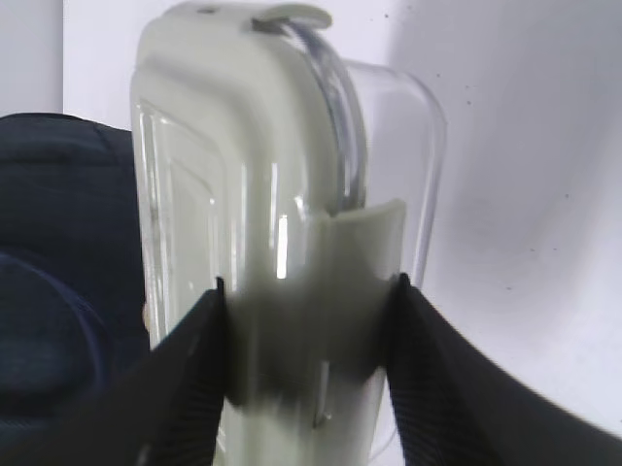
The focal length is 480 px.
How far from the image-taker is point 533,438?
6.1 centimetres

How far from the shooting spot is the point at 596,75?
16.7 cm

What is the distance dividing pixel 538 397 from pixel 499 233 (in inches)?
5.29

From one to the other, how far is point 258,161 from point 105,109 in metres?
0.633

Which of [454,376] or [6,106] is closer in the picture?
[454,376]

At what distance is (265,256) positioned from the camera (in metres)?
0.091

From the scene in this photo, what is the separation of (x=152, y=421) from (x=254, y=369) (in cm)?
3.7

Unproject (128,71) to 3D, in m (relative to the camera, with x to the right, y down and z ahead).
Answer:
(-0.218, -0.170, 0.567)

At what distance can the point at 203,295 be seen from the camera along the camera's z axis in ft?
0.355

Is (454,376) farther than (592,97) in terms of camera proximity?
No

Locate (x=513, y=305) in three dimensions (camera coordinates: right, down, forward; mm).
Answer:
(81, 37, 195)

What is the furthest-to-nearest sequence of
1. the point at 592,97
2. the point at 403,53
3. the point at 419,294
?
the point at 403,53, the point at 592,97, the point at 419,294

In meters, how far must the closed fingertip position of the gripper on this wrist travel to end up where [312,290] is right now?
0.034

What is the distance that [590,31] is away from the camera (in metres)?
0.168

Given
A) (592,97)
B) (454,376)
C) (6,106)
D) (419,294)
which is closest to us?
(454,376)

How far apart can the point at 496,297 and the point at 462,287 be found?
0.016m

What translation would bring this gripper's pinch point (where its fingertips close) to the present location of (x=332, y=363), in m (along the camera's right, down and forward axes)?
(0.005, 0.004, -0.026)

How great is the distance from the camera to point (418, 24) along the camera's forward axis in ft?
0.745

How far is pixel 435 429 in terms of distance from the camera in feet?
0.259

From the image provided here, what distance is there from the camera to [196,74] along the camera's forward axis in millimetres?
103

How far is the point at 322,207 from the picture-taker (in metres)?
0.085

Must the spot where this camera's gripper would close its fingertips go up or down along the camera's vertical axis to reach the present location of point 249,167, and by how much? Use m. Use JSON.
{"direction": "up", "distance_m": 0.034}

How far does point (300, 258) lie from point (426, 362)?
29 millimetres

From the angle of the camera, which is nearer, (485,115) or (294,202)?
(294,202)

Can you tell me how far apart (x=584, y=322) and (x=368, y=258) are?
0.124 metres

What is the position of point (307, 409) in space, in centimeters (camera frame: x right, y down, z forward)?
(-0.1, 4.0, 9.8)

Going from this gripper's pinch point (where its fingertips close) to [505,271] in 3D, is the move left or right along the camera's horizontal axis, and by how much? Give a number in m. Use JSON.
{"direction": "right", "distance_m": 0.080}
